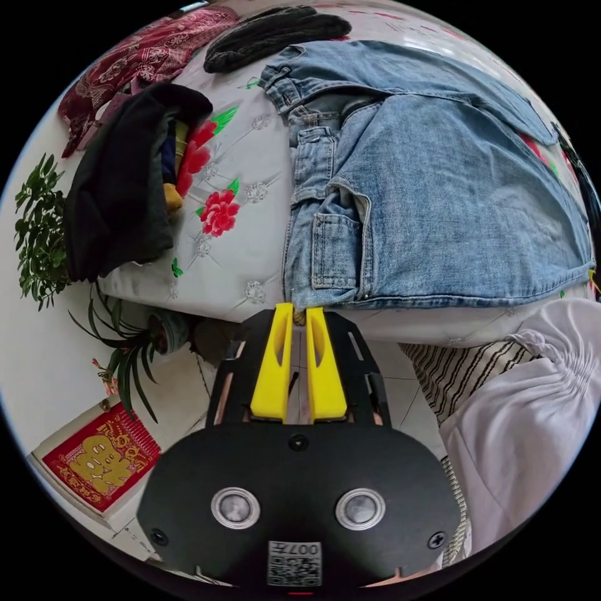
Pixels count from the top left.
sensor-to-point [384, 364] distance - 1.180 meters
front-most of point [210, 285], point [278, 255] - Point [278, 255]
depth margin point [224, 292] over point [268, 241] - 0.040 meters
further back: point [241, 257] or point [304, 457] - Point [241, 257]
